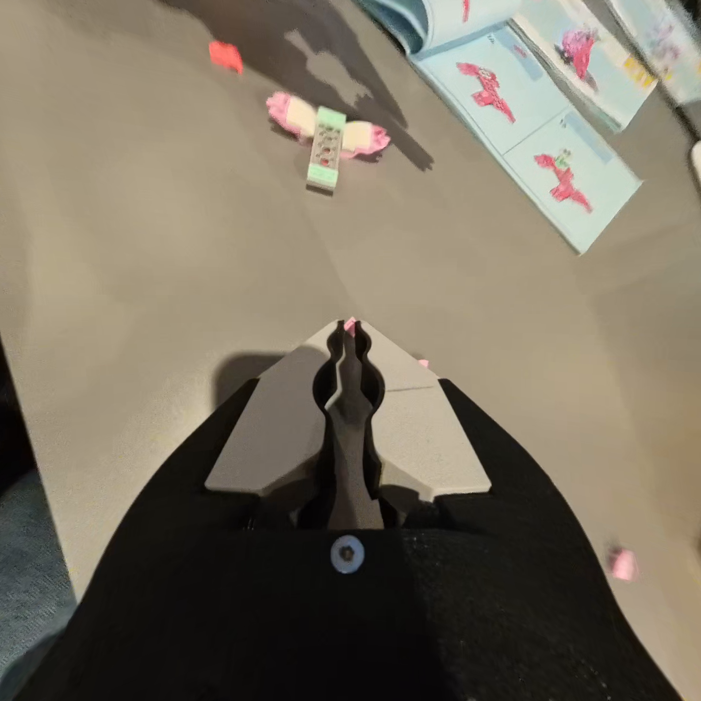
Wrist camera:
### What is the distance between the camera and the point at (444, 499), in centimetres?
6.3 cm

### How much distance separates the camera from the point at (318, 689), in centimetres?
3.7 cm

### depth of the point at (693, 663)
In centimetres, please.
17.0 cm

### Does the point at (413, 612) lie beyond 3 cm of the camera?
Yes

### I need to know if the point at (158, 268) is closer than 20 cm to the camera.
Yes

